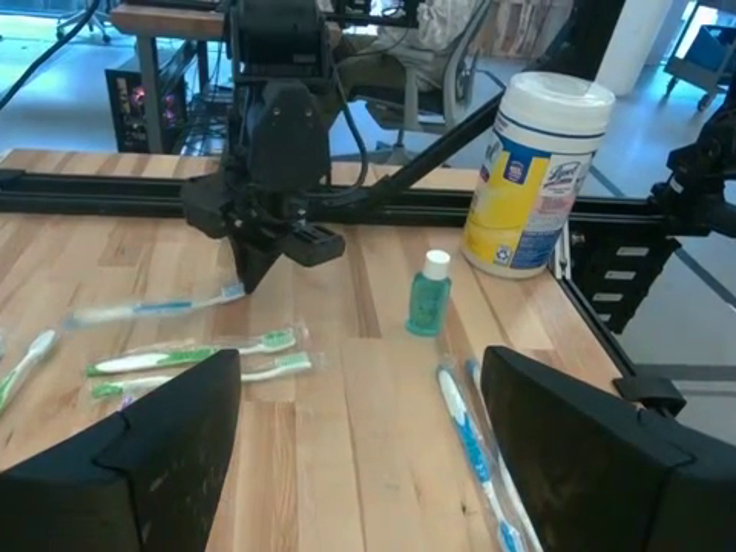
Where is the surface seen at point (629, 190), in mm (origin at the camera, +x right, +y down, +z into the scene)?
(1448, -473, 2903)

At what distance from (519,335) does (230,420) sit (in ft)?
1.556

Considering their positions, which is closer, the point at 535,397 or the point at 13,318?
the point at 535,397

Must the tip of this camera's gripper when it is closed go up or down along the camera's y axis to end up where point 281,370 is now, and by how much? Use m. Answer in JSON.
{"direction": "down", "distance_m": 0.064}

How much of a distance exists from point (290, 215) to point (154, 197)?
295 millimetres

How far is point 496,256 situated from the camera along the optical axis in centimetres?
59.4

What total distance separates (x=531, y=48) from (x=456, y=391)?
16.467 ft

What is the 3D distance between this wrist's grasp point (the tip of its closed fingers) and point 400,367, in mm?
368

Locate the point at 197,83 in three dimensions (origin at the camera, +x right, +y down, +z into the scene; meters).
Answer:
(-0.993, -1.115, 2.799)

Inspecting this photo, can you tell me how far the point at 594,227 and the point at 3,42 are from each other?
506.2 cm

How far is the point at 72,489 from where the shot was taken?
0.043m

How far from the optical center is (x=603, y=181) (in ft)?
9.710

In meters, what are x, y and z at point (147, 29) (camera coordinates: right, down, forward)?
(-0.764, -0.855, 1.657)

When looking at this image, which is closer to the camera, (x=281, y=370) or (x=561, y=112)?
(x=281, y=370)

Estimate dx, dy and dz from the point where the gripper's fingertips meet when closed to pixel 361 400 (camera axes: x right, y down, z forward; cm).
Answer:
(-0.7, 8.9, 32.2)

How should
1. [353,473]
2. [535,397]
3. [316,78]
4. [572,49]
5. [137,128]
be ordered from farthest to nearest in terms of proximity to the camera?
[137,128] > [572,49] > [316,78] > [353,473] > [535,397]

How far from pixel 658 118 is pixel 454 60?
2.663 metres

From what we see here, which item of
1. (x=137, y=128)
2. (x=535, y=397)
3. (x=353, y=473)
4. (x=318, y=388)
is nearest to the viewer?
(x=535, y=397)

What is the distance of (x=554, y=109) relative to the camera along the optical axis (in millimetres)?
497

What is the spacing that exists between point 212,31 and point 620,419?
1.891m

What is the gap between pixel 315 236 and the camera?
447 millimetres

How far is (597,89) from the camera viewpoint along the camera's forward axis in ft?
1.734

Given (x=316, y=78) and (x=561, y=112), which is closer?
(x=316, y=78)

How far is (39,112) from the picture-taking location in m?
2.900

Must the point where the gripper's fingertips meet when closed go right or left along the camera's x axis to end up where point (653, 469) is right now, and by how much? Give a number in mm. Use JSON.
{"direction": "right", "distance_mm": 35}

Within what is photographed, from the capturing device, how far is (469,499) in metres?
0.373

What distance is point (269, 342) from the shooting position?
1.497 ft
